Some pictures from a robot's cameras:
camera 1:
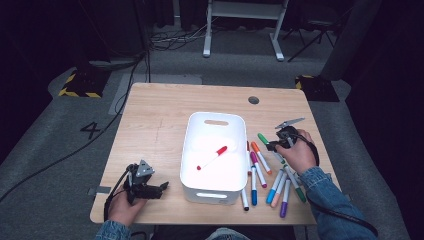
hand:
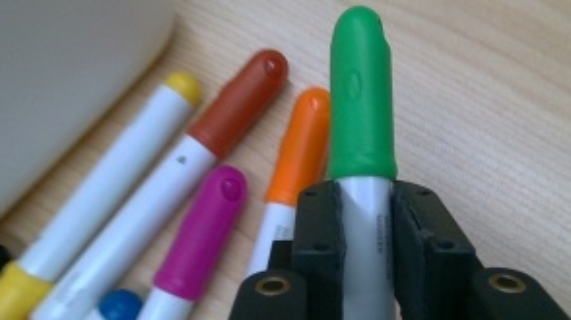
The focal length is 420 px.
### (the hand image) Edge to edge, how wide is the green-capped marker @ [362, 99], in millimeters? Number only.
15

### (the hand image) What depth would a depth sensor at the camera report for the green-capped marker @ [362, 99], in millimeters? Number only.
101

